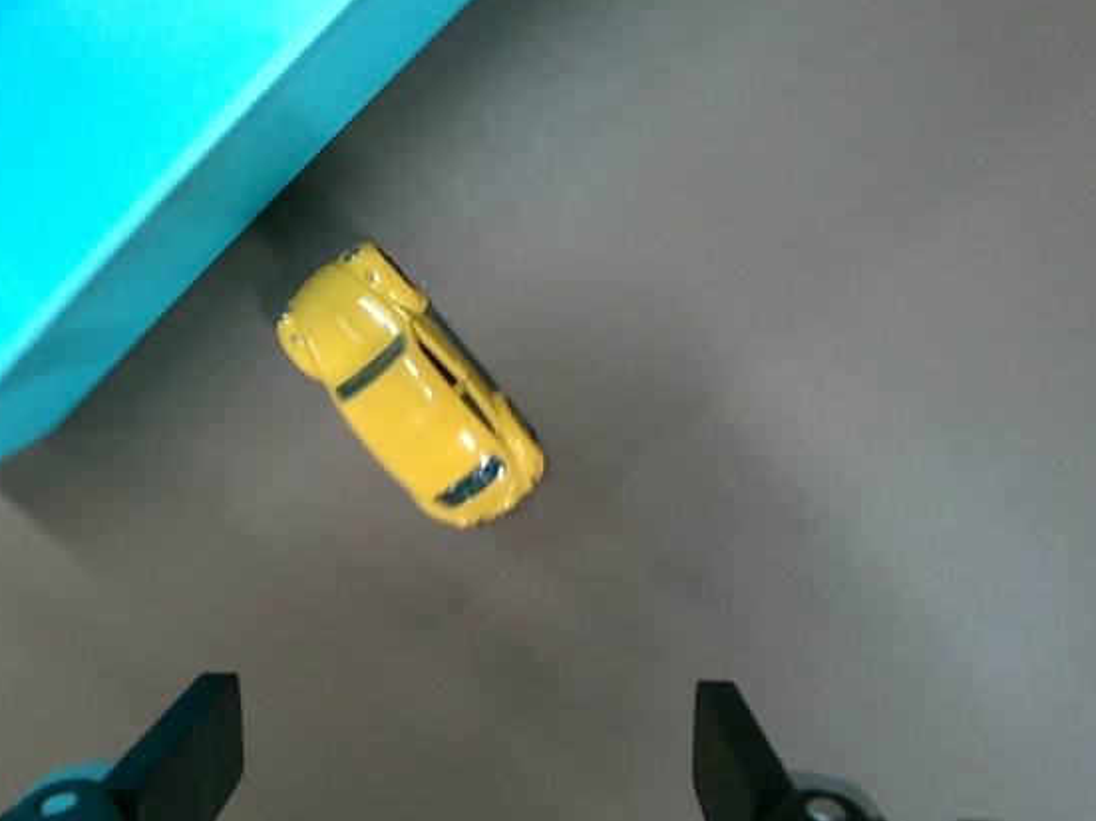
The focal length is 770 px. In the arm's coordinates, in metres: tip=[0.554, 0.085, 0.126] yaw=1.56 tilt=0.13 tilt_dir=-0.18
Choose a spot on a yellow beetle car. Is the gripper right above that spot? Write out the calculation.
Yellow beetle car: at (359, 328)
Going straight down, the gripper lands at: (498, 517)
Gap right in the picture: about -0.044 m
Gap up in the picture: about 0.075 m
Picture right, in the arm's axes = (cos(yaw), sin(yaw)) = (cos(1.56), sin(1.56)) = (0.011, 1.000)
Picture up, in the arm's axes = (-sin(yaw), cos(yaw)) = (-1.000, 0.011)
Move = gap right * picture right + gap up * picture up = -0.044 * (0.011, 1.000) + 0.075 * (-1.000, 0.011) = (-0.075, -0.043) m
Target = tip + move = (0.554, 0.085) + (-0.075, -0.043) = (0.479, 0.042) m
Distance to move = sqrt((-0.075)^2 + (-0.043)^2) = 0.086 m
Lined up (within 0.02 m)? 0.086 >= 0.02, so no
